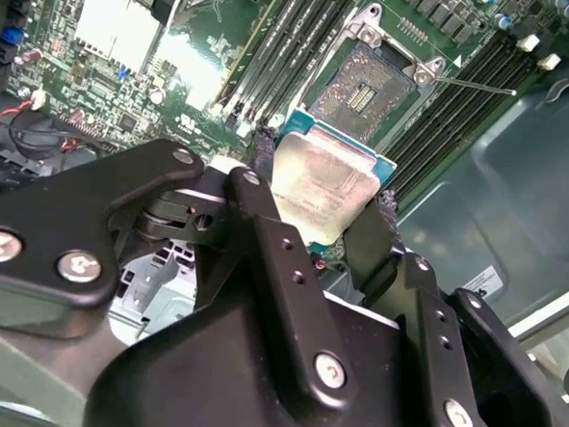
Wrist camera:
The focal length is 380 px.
The range from the camera to the chip at [312, 178] is 14.3 centimetres.
Relative to the camera, the open socket at [362, 89] sits at a depth of 26.1 centimetres.
The actual distance between the chip at [312, 178] and the open socket at [362, 89] is close to 14.4 centimetres.
Between the spot at [304, 295] and the spot at [374, 257], the object deeper in the scene is the spot at [374, 257].
Along the camera's viewing axis, the spot at [102, 122] is 28.8 centimetres out.
The z-distance from the camera to the spot at [464, 122] is 27.1 centimetres.
